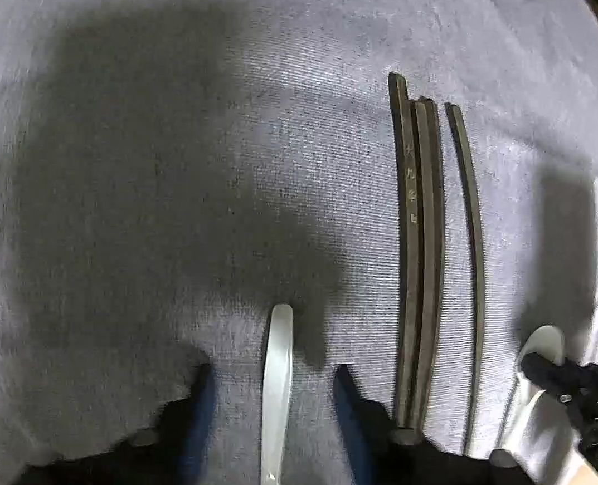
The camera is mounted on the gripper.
The white spoon at (278,421) has a depth from the camera of 126 millimeters.
The photo places the chopsticks at (424,260) at a depth of 144 millimeters.
Of the surface at (526,259) and the grey cloth at (103,181), the more distant from the viewpoint is the surface at (526,259).
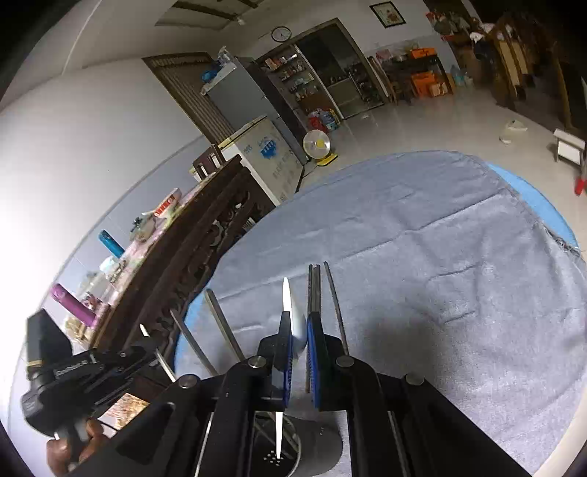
The surface at (237,90) has a depth from the camera of 2167 millimeters.
The photo places the surface at (390,148) at a depth of 1974 millimeters.
Of the surface at (121,206) and the surface at (157,169), the more distant from the viewpoint is the surface at (157,169).
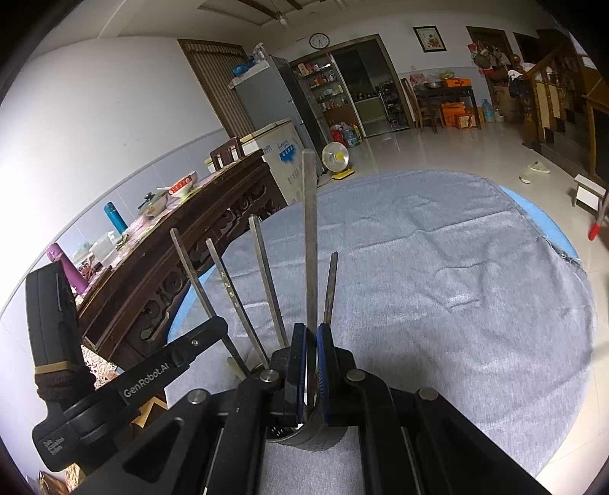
The surface at (485,137) has a depth from the camera of 2184 millimeters.
The photo places the surface at (211,178) at a depth of 790 millimeters.
Of the surface at (325,201) and the surface at (209,88), the more distant from the viewpoint is the surface at (209,88).
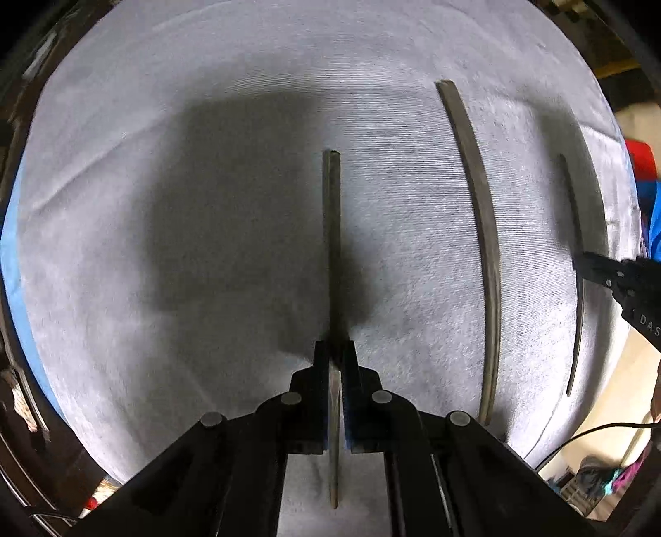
The surface at (300,497) has a depth from the camera of 145 millimeters.
The photo places the grey cloth at (165,207) at a depth of 111 millimeters.
